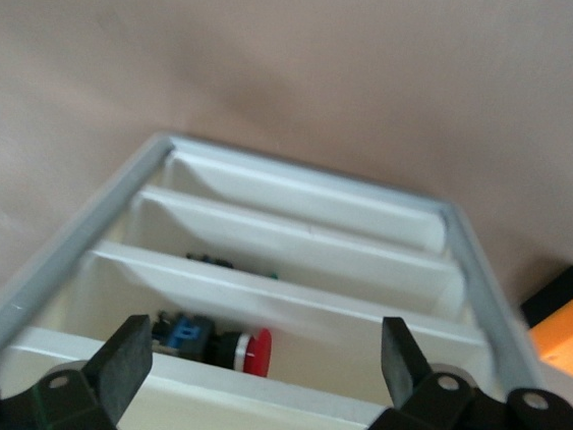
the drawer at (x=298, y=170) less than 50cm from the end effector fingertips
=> yes
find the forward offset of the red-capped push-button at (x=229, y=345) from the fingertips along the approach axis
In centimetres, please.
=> roughly 8.1cm
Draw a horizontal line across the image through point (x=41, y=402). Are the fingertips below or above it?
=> above
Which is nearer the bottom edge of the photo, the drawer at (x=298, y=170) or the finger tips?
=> the finger tips
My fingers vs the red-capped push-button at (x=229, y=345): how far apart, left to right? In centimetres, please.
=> left: 2.9cm
